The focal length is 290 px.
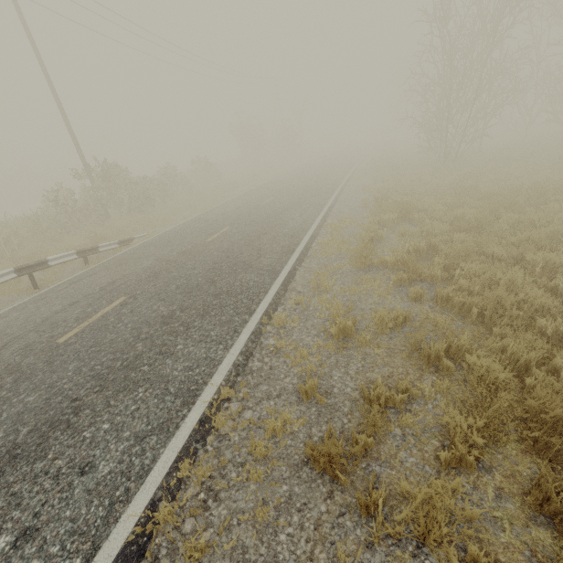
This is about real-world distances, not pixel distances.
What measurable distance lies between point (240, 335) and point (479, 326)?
4116mm

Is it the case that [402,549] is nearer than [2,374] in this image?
Yes

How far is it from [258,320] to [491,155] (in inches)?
855

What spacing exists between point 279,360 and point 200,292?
10.0ft

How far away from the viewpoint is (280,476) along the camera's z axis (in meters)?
3.10

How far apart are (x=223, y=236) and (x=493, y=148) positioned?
24171mm

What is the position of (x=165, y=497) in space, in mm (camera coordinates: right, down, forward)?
(-1184, 2213, 2997)

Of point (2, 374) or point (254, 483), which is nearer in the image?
point (254, 483)

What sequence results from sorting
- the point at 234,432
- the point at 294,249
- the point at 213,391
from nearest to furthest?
1. the point at 234,432
2. the point at 213,391
3. the point at 294,249

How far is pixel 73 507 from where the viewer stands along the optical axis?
293cm

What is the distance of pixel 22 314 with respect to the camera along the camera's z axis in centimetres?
728

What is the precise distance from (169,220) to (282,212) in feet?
23.3

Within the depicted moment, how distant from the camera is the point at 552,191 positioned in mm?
10502

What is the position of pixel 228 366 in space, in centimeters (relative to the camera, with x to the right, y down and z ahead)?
(-83, 133, 455)

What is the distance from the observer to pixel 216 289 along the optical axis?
22.9 feet

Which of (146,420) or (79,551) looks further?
(146,420)

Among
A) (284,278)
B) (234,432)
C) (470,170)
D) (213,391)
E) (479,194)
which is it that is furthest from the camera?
(470,170)

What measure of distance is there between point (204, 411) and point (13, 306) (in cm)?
764

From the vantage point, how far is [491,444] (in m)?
2.98

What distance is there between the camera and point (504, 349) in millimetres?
4273

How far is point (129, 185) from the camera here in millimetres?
17668

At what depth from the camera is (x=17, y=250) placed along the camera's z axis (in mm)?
13872
